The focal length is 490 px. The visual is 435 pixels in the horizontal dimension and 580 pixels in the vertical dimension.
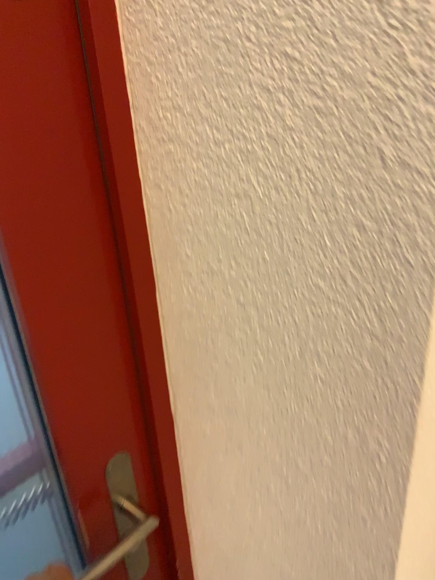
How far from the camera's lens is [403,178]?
0.31 m

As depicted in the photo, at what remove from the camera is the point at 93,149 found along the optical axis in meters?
0.49

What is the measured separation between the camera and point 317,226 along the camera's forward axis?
38 centimetres

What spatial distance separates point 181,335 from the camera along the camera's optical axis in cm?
54

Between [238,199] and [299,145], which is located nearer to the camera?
[299,145]

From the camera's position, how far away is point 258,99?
367 millimetres

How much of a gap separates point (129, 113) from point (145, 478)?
0.46 m

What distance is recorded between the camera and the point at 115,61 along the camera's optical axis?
17.6 inches

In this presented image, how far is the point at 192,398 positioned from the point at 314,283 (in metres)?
0.27

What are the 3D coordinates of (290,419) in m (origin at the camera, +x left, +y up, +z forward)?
(-0.07, -0.13, 0.47)

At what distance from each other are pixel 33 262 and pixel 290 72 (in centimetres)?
29

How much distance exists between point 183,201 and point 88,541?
0.44 m

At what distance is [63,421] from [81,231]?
0.20 metres

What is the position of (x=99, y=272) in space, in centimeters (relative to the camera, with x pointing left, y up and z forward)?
(13, 1, 53)

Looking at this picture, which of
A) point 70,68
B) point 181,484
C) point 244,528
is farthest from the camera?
point 181,484

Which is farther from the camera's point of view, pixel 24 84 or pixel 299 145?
pixel 24 84

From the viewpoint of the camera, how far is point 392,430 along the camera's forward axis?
0.39 metres

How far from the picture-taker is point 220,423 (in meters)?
0.56

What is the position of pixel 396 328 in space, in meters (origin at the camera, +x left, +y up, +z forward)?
(-0.13, -0.03, 0.35)

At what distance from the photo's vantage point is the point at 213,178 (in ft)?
1.40

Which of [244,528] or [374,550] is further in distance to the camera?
[244,528]

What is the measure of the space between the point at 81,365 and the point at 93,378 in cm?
3

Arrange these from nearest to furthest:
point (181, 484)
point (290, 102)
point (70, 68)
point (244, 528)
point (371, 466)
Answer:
point (290, 102), point (371, 466), point (70, 68), point (244, 528), point (181, 484)
